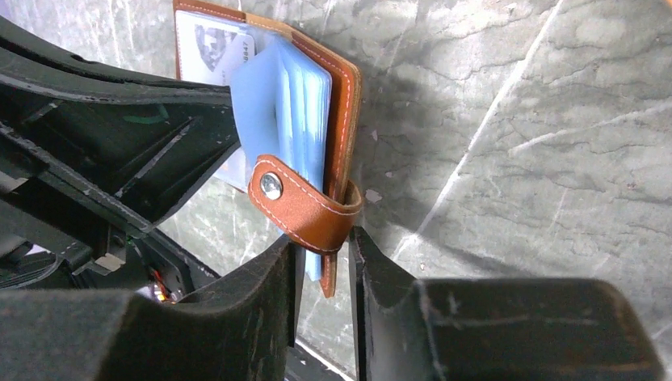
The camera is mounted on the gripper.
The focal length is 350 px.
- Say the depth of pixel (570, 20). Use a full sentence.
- The estimated depth of pixel (570, 20) from the camera is 0.092 m.
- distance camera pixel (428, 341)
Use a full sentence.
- Pixel (428, 341) sits 0.036 m from the camera.
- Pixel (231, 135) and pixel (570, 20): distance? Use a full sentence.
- The Euclidean distance from pixel (231, 135) to pixel (570, 20) measures 0.138 m.
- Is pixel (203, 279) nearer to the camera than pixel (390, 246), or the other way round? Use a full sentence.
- Between pixel (390, 246) and pixel (203, 279), the one more in the foreground is pixel (390, 246).
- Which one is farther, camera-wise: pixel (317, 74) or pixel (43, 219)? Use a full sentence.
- Checking pixel (317, 74) against pixel (43, 219), the farther from the camera turns out to be pixel (43, 219).
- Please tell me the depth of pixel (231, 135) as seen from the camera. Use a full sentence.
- The distance from the camera to pixel (231, 135) is 0.169 m.
